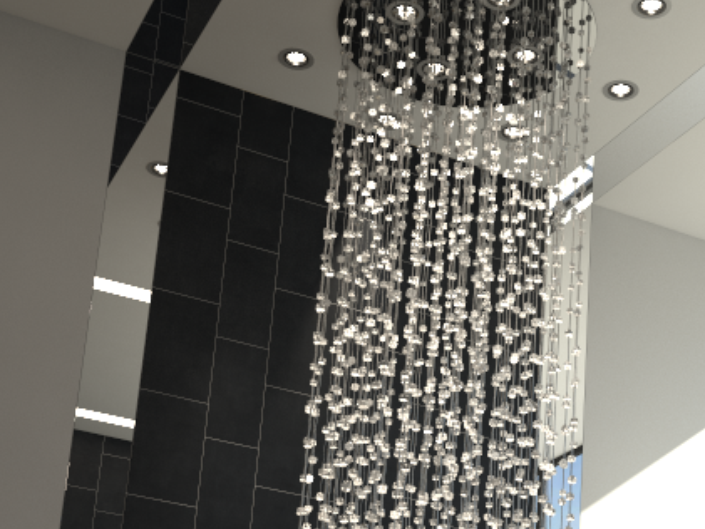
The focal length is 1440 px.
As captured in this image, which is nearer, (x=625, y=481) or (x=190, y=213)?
(x=190, y=213)

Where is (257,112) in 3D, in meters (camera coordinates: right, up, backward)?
(-0.52, 0.80, -8.25)

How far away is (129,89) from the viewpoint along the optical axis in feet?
26.1

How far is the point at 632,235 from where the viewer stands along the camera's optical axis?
29.8 feet

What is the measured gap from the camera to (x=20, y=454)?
6938 millimetres

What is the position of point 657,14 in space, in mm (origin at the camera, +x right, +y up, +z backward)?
(1492, 1193, -7369)

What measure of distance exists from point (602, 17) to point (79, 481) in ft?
11.2

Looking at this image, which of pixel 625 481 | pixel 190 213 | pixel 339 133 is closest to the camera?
pixel 339 133

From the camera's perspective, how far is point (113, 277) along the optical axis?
295 inches

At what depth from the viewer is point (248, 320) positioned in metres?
7.73

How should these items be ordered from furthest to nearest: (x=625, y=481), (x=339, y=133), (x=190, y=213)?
(x=625, y=481) > (x=190, y=213) > (x=339, y=133)

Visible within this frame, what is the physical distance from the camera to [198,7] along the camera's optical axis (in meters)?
7.65

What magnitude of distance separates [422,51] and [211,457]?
2366 mm

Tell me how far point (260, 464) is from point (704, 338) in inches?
124

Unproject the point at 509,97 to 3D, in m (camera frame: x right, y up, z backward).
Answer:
(0.85, 0.87, -8.10)

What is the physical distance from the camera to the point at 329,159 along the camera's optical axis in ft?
27.3

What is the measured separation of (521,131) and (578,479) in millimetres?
2333

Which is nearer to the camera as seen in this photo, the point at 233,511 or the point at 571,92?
the point at 233,511

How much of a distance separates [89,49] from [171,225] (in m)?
1.02

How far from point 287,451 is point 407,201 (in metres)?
1.74

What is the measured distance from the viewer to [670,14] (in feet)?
24.1

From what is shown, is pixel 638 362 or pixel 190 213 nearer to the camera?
pixel 190 213

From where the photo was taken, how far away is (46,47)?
25.8ft
